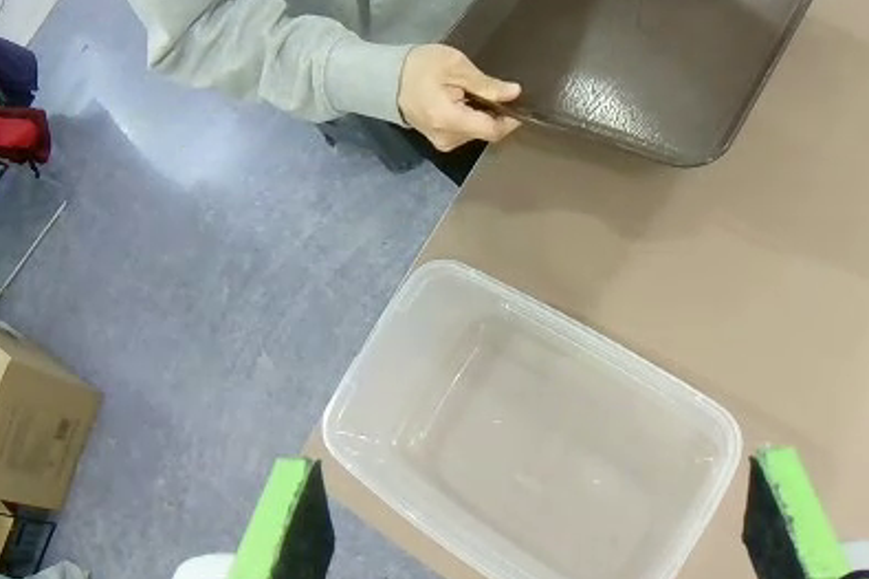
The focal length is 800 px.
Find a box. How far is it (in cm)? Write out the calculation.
Pixel: (531, 445)
Edge pixels: (458, 561), (597, 334)
Apparent size = √((597 − 458)² + (561 − 334)²) = 266 px
Actual size ≈ 21.8 cm
Distance = focal length × actual size / apparent size = 800 × 21.8 / 266 = 65.6 cm
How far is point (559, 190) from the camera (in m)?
0.82
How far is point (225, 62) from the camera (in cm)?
69.5
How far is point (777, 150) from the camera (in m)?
0.77
